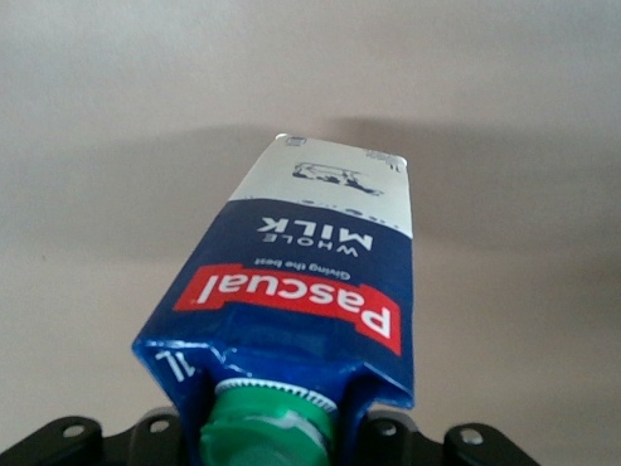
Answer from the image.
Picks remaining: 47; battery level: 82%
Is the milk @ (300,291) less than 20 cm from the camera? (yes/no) Yes
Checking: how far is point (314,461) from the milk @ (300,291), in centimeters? It's about 3.9 cm.
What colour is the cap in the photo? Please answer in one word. Green
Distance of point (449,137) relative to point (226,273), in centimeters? I get 25.2 cm.
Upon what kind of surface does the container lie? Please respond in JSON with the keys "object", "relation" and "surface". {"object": "milk carton", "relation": "on", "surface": "plain beige surface"}
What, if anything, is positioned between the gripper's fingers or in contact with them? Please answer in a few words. The capped end of a milk carton
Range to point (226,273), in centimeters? Close to 13.0 cm.
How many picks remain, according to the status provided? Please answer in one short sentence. There are 47 picks remaining.
